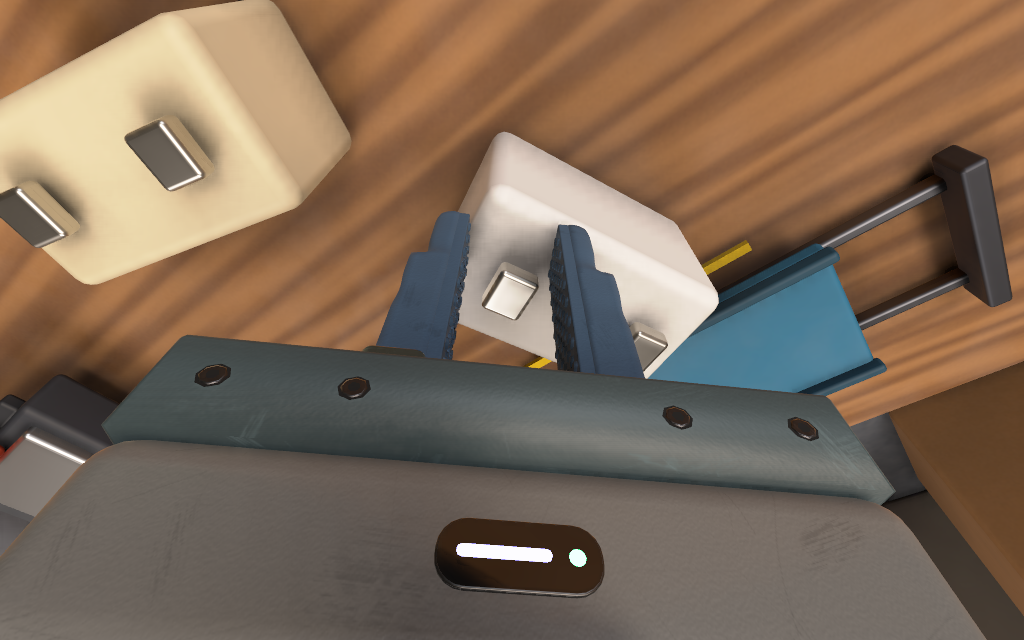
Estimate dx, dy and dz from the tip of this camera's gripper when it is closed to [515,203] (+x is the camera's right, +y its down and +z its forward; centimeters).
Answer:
(0.1, -1.2, -0.7)

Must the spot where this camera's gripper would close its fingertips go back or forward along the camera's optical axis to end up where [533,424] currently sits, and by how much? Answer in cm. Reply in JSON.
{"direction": "back", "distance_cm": 9.2}

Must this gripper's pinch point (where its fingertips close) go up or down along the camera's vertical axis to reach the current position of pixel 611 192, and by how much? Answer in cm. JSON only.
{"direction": "up", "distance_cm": 3.1}

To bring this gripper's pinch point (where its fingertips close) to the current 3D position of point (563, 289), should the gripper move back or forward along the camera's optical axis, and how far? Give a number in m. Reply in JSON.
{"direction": "back", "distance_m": 0.031}

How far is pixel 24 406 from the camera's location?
0.842 feet

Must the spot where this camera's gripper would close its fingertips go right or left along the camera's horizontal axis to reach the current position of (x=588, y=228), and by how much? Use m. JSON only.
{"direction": "right", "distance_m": 0.027}

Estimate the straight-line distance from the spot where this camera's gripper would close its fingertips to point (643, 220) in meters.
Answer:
0.072

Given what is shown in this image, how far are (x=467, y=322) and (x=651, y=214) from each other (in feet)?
0.330

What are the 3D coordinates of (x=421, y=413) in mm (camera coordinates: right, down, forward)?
(-13, 14, 69)

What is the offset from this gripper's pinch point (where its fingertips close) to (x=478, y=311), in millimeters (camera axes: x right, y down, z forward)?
(-13, 23, 19)

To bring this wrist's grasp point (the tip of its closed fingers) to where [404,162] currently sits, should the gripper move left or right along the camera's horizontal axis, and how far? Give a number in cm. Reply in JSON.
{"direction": "left", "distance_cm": 4.9}

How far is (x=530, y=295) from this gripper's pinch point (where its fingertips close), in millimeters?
19

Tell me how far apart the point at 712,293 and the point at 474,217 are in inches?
3.70

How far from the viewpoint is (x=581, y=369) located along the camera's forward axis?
10.0cm

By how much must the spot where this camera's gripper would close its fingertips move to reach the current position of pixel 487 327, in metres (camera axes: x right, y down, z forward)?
(-0.009, 0.029, 0.023)

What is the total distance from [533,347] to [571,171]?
0.079m

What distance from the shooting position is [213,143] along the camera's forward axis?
14.3 centimetres

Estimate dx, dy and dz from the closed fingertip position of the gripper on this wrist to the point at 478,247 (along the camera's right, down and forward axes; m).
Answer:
(-0.011, 0.001, 0.002)

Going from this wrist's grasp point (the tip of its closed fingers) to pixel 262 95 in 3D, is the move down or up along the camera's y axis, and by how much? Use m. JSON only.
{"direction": "up", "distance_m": 0.046}

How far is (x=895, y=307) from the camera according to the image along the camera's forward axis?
252 mm
